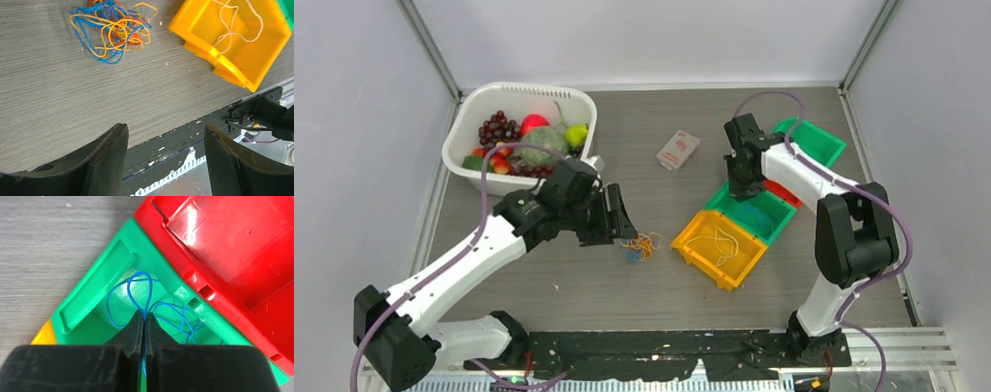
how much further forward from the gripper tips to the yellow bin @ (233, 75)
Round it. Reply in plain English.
Approximately 6 inches.
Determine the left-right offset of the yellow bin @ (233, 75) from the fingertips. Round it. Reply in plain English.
4 inches right or so.
